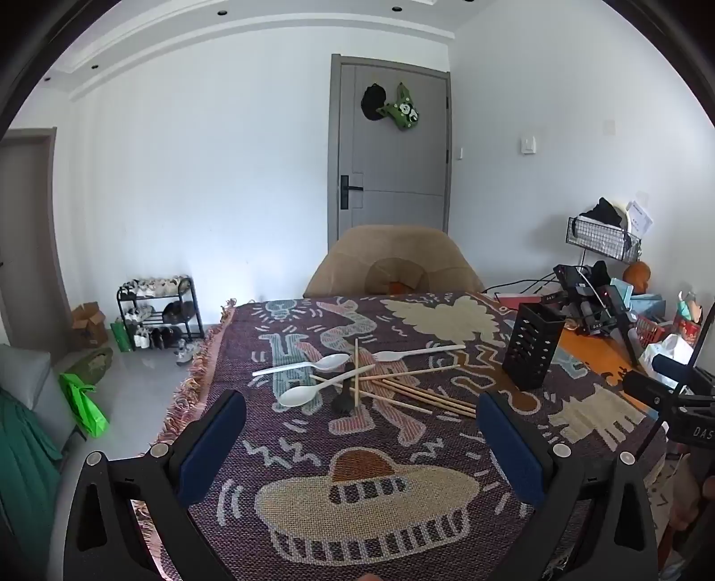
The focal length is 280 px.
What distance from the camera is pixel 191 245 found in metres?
1.65

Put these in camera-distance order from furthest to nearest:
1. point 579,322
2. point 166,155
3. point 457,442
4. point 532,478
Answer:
1. point 166,155
2. point 579,322
3. point 457,442
4. point 532,478

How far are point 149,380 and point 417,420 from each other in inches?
71.10

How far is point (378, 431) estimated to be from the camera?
0.31 meters

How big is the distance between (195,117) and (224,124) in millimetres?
247

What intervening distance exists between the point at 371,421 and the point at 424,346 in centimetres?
21.2

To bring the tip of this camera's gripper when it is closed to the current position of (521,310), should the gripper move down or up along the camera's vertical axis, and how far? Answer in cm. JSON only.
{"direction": "up", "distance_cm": 3.5}

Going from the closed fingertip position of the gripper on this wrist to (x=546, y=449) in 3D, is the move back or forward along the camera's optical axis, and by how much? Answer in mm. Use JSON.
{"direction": "back", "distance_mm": 68}

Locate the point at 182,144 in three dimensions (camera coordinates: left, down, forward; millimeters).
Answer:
(1211, -1143, 1335)

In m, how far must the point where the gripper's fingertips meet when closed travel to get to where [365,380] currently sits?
0.28

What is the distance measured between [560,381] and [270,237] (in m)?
1.79

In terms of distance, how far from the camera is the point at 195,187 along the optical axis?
4.901 feet

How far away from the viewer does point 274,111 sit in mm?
1395

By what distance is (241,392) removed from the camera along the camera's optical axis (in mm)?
361

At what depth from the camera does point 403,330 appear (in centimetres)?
55.8

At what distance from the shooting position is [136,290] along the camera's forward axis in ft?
4.80

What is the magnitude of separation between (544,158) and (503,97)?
0.50 meters

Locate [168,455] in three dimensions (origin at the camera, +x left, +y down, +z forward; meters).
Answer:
(0.059, 0.045, 0.061)

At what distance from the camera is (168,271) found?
168.0 centimetres

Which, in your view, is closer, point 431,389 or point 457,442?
point 457,442

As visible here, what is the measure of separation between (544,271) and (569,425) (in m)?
0.98

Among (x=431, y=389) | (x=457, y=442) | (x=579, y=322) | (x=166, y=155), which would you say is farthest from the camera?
(x=166, y=155)

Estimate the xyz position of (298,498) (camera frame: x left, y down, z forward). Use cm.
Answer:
(6.1, 18.6, 22.4)

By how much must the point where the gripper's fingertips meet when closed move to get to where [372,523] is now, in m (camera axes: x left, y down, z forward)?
(-0.012, 0.164, 0.070)

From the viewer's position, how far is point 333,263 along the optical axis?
872 millimetres

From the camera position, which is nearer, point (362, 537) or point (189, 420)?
point (362, 537)

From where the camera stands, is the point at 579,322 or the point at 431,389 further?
the point at 579,322
